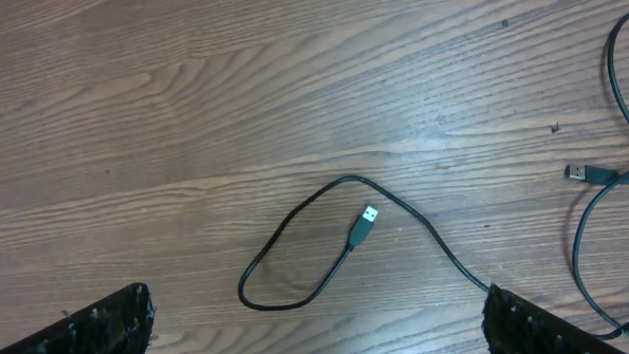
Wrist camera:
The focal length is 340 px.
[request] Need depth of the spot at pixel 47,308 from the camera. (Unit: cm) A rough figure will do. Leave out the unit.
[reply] 40
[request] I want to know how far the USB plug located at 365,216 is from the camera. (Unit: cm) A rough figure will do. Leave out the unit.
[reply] 33
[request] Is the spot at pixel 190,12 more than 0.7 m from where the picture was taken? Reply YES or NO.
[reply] NO
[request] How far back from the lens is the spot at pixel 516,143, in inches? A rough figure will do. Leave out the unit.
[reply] 12
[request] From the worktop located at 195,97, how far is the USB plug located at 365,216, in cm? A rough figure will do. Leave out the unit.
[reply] 22
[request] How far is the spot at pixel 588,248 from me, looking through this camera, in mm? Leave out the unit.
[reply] 301
